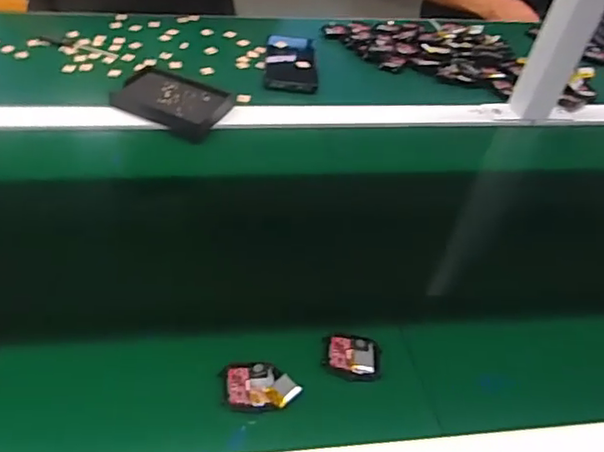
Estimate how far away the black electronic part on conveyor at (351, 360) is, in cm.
44.8
